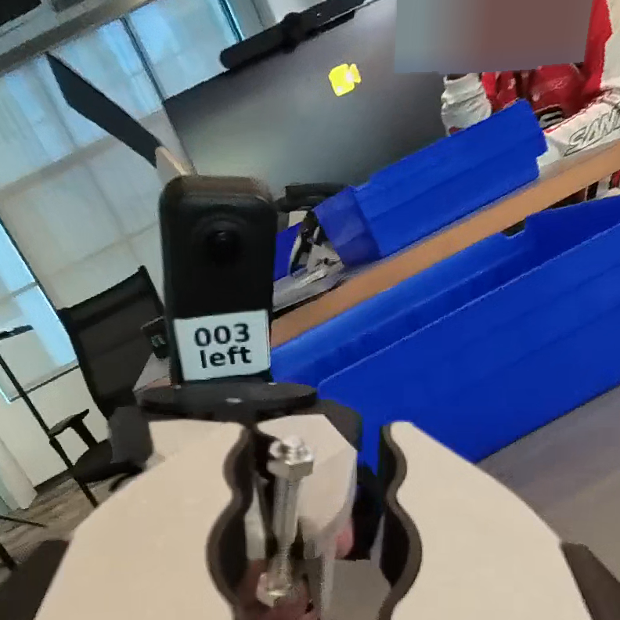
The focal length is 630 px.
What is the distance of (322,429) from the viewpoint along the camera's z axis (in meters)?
0.209

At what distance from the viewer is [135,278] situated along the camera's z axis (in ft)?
8.677

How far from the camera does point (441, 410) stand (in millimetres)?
398

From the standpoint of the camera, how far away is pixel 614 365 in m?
0.426

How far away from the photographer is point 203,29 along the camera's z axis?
5.161 metres

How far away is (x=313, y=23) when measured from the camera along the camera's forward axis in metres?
4.072

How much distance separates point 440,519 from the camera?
0.302ft

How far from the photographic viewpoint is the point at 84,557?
0.274 ft
